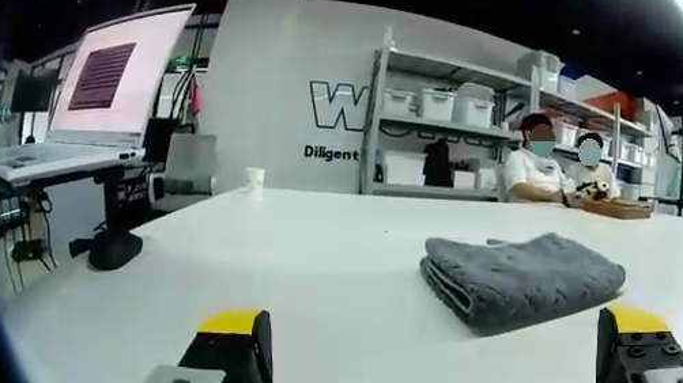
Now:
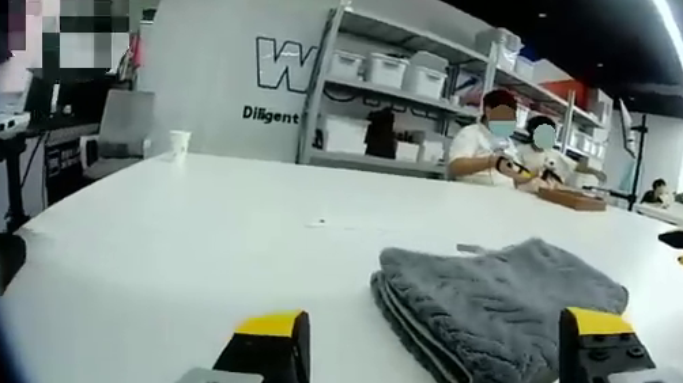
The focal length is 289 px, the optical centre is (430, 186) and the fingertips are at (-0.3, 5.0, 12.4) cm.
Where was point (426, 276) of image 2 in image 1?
[456, 253]
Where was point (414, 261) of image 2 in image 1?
[449, 245]
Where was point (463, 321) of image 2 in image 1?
[476, 276]
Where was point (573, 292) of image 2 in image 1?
[570, 266]
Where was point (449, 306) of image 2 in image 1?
[467, 266]
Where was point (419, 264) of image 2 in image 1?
[452, 247]
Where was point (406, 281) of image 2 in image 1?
[441, 255]
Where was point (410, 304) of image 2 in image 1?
[441, 268]
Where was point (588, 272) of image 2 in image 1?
[588, 254]
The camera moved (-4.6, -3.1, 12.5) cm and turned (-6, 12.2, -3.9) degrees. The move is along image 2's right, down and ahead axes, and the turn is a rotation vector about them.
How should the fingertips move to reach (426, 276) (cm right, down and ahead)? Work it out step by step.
In image 1: (456, 253)
Lens distortion: small
Without the rotation = (456, 253) rotated by (6, -12.2, 3.9) degrees = (391, 221)
Parallax in y = 221 − 276 = -55 px
Pixels from centre = 221 − 186 = 35 px
Depth = (focal length × move down − pixels from centre × move ahead) ÷ parallax = (289 × (-3.1) − 35 × 12.5) ÷ (-55) = (-895.9 − 437.5) ÷ (-55) = -1333.4 ÷ (-55) = 24.2 cm
Right of the camera ≈ -0.4 cm
Down from the camera ≈ 7.8 cm
From the fingertips = (right, down, depth) − fingertips = (-0.4, 7.8, 24.2) − (-0.3, 5.0, 12.4) = (-0.1, 2.8, 11.8) cm
Between the fingers? no
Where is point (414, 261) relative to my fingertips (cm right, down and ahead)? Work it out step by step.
In image 1: (449, 245)
Lens distortion: small
Without the rotation = (449, 245) rotated by (6, -12.2, 3.9) degrees = (384, 213)
Parallax in y = 213 − 261 = -48 px
Pixels from centre = 213 − 186 = 27 px
Depth = (focal length × move down − pixels from centre × move ahead) ÷ parallax = (289 × (-3.1) − 27 × 12.5) ÷ (-48) = (-895.9 − 337.5) ÷ (-48) = -1233.4 ÷ (-48) = 25.7 cm
Right of the camera ≈ -1.5 cm
Down from the camera ≈ 6.8 cm
From the fingertips = (right, down, depth) − fingertips = (-1.5, 6.8, 25.7) − (-0.3, 5.0, 12.4) = (-1.2, 1.8, 13.3) cm
Between the fingers? no
